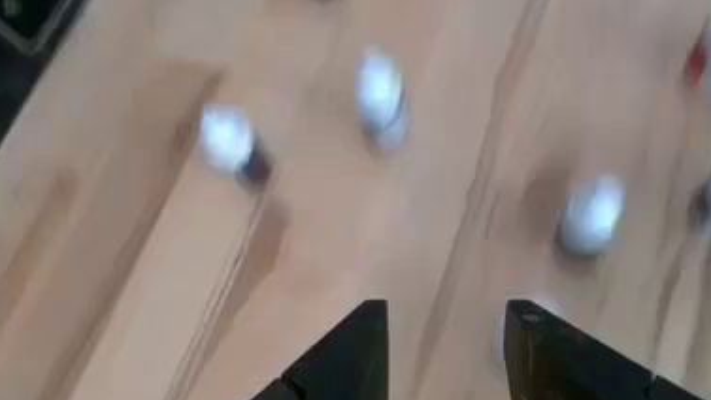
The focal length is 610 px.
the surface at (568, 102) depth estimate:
26.2 cm
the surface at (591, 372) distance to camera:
7.3 cm
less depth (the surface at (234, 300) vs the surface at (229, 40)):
the surface at (234, 300)
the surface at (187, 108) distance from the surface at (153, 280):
8.2 cm
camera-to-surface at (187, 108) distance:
29.3 cm
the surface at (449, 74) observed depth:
27.6 cm
